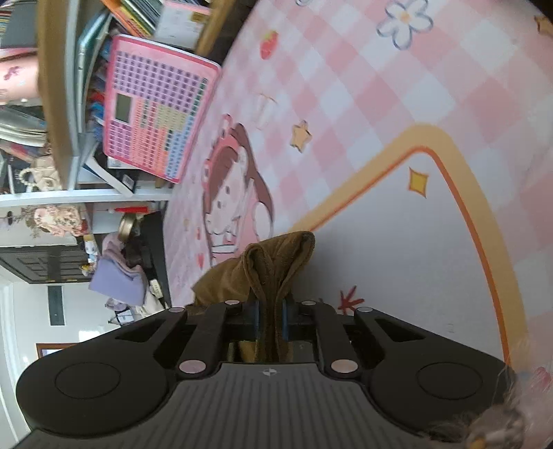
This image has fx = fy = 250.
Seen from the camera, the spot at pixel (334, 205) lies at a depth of 18 cm.
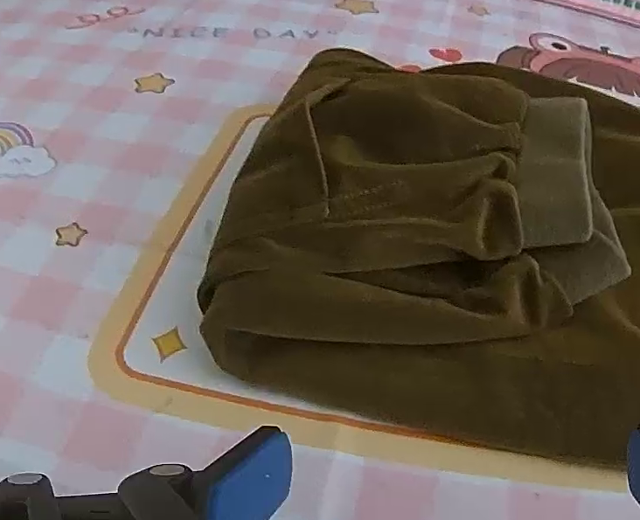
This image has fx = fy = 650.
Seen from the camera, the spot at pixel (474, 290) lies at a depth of 25 cm.
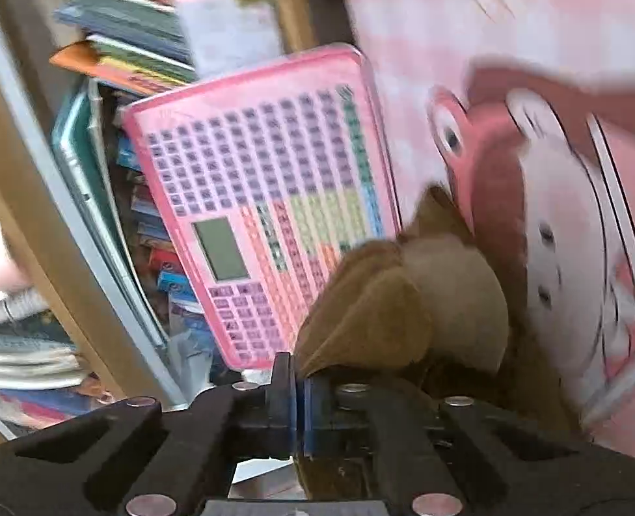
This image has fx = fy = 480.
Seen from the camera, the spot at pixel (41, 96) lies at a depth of 44 cm.
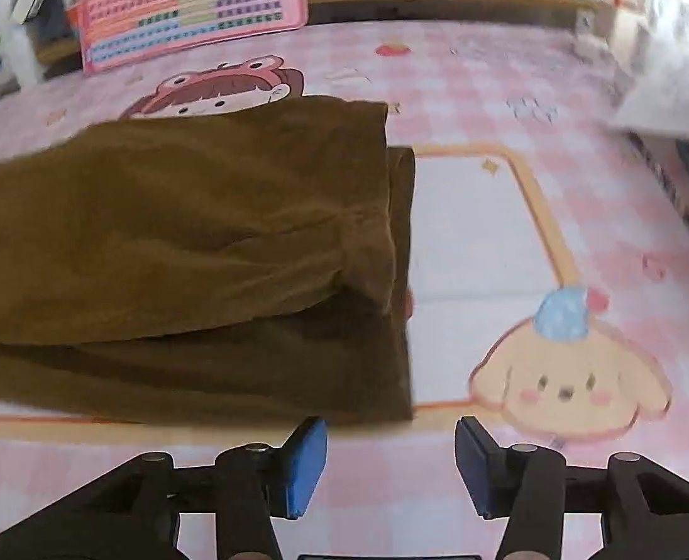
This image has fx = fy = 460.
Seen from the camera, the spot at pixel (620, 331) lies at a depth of 21 cm.
